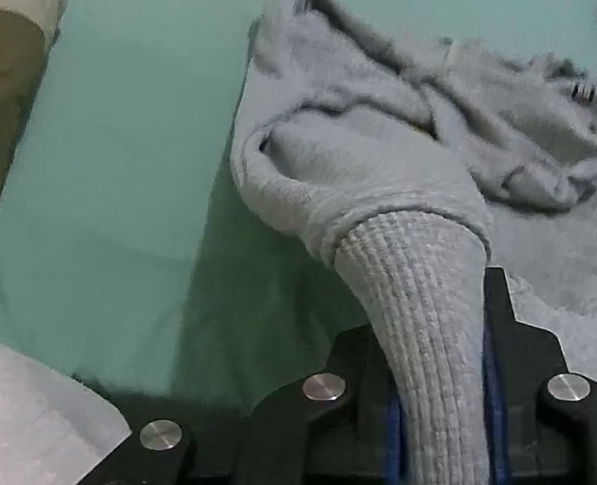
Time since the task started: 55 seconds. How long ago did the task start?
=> The task started 55 seconds ago.
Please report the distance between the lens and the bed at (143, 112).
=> It's about 468 millimetres away.
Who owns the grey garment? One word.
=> Unknown
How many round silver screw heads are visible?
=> Three round silver screw heads are visible.
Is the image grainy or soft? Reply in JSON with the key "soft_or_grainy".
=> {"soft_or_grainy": true}
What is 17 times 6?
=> 17 times 6 is 102.
